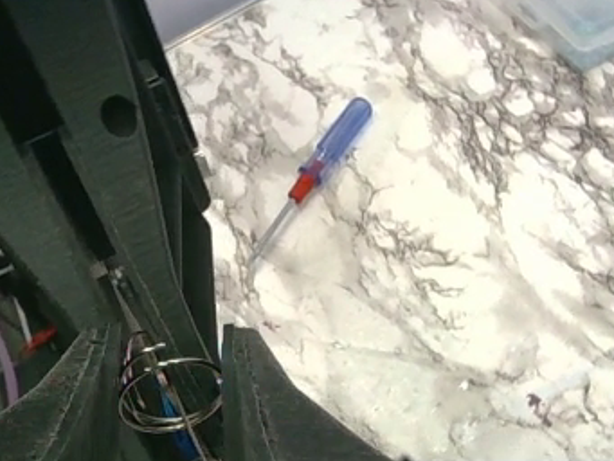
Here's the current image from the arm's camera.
What's the distance to the spot at column 67, row 449 from the camera position in mm?
Answer: 81 millimeters.
What's the distance to the spot at column 325, row 434 from the camera position in mm?
Answer: 87 millimeters.
What's the distance to the spot at column 499, row 287 from the camera position in mm?
Answer: 555 millimeters.
What's the distance to the spot at column 519, row 170 from the camera position in mm?
Answer: 609 millimeters.
What's the distance to the spot at column 215, row 382 from the camera position in mm?
Answer: 153 millimeters.
What's the distance to the spot at column 611, row 87 from the camera position in mm?
Answer: 639 millimeters.
